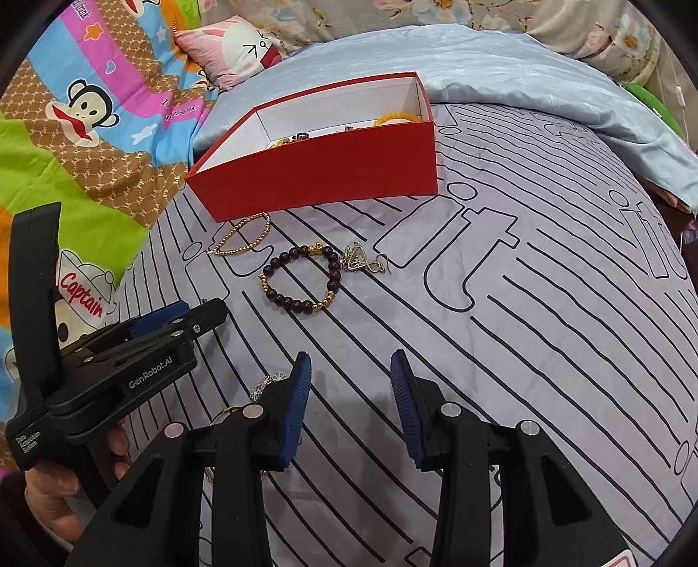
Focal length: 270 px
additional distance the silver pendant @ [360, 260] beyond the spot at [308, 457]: 6cm
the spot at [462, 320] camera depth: 15cm
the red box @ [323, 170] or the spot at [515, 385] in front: the spot at [515, 385]
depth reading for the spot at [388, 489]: 11cm
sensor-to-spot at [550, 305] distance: 13cm
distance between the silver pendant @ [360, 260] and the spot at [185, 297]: 16cm
